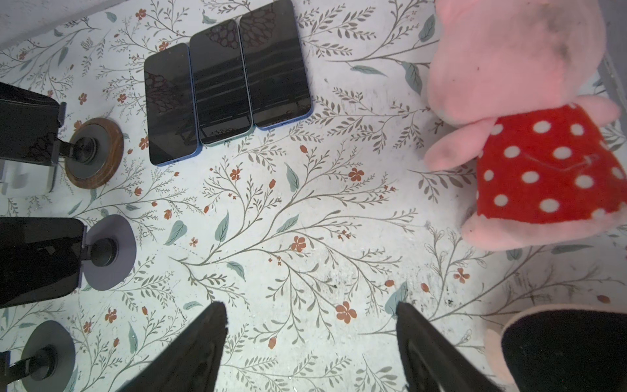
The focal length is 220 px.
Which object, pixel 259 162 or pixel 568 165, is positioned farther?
pixel 259 162

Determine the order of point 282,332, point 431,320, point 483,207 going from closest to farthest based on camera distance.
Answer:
point 483,207
point 431,320
point 282,332

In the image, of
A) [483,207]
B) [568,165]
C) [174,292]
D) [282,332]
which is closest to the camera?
[568,165]

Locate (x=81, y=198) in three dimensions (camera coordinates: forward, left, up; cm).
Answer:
(29.7, 31.2, -1.2)

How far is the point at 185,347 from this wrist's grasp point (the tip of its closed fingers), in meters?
0.047

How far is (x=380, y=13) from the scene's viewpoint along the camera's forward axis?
250 mm

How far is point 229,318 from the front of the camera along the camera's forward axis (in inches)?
9.14

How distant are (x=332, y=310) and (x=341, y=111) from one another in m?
0.193

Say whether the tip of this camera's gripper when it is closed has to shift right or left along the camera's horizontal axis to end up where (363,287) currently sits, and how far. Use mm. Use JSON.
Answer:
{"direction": "right", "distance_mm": 52}

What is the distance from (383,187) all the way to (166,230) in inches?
10.04

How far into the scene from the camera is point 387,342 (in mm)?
200

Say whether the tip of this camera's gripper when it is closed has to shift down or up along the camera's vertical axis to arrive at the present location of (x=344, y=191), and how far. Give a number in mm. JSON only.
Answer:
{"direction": "up", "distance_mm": 49}

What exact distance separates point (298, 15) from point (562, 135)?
279 millimetres

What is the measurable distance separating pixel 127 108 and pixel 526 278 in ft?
1.601

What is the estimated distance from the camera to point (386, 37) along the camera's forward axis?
24.5cm

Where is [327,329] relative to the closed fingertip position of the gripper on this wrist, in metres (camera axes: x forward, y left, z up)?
(0.117, -0.016, -0.076)

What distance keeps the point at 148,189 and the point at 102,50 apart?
0.235 metres

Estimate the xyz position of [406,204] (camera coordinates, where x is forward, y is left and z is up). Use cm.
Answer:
(21.4, -9.2, -1.4)

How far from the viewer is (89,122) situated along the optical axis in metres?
0.305

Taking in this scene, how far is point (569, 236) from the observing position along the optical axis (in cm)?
13.7

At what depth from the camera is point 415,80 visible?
23.1 centimetres

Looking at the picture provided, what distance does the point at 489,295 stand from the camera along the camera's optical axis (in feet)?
0.621

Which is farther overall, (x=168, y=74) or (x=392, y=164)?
(x=168, y=74)

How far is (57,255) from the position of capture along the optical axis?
0.208 meters

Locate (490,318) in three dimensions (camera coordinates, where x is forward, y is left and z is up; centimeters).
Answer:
(18.7, -15.3, -10.3)

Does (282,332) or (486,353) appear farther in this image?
(282,332)

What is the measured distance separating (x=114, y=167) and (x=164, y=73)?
133 mm
